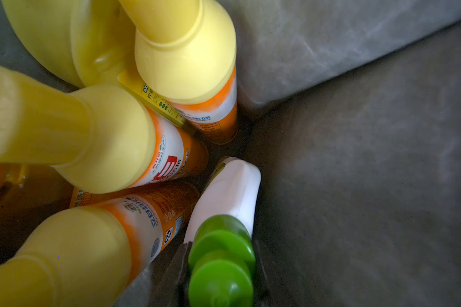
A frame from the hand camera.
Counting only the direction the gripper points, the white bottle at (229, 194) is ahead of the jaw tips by 2.8 cm.
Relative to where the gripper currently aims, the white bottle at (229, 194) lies 0.7 cm to the right and 1.5 cm up.
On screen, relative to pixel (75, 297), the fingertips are higher.
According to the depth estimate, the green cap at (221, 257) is 7.2 cm from the camera.
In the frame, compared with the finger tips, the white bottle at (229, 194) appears higher.
